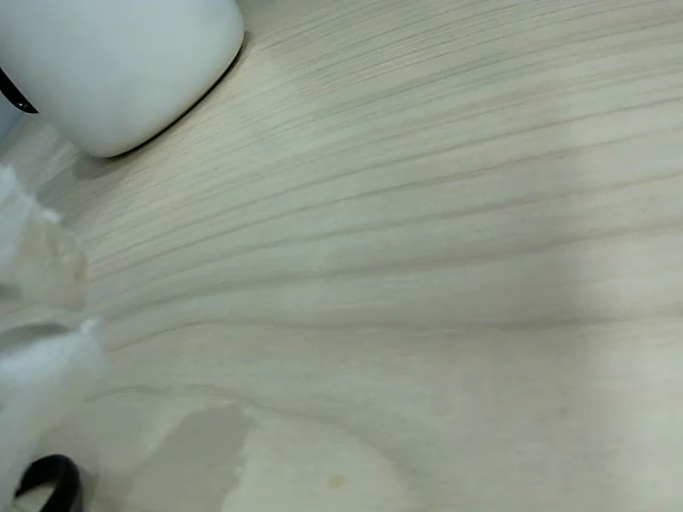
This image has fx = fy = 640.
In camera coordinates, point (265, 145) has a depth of 14.7 centimetres.
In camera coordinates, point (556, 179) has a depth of 9.0 centimetres.
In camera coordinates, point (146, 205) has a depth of 16.2 centimetres.
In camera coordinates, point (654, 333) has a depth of 6.6 centimetres.
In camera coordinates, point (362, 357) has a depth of 8.7 centimetres.
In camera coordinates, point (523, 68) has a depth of 11.4 centimetres.
